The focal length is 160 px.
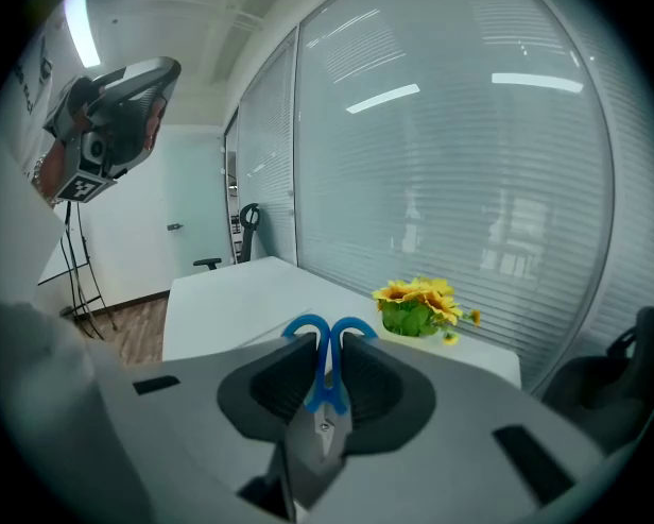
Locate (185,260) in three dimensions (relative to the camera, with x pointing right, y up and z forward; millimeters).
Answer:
(-1966, 4, 1821)

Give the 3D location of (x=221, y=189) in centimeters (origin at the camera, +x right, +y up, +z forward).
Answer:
(-148.6, 100.7, 191.4)

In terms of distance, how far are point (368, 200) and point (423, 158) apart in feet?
0.65

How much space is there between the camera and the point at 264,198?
0.98m

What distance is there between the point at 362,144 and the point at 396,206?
23.5 cm

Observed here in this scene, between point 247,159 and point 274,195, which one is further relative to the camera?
point 247,159

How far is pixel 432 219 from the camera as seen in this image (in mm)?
361

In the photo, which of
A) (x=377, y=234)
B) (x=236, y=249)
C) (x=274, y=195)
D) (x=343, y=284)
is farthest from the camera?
(x=236, y=249)

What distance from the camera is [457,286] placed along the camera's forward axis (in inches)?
13.78

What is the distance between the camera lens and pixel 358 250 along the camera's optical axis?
55.9cm

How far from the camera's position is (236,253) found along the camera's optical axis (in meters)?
2.29

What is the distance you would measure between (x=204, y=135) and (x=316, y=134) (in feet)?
7.36

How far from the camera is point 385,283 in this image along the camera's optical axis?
50.7 centimetres

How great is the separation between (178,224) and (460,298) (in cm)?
271.9

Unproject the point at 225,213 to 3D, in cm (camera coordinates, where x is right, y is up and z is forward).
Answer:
(-145.7, 69.5, 204.2)

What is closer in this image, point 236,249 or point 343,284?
point 343,284

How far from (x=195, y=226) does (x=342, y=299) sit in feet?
7.62

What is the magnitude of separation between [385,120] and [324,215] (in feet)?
1.31

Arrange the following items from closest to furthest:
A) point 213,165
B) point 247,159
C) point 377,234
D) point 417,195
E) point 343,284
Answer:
point 417,195
point 377,234
point 343,284
point 247,159
point 213,165

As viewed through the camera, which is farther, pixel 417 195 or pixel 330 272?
pixel 330 272

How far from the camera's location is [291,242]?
2.770 feet

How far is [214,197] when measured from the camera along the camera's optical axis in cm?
188.7

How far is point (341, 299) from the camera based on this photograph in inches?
20.94
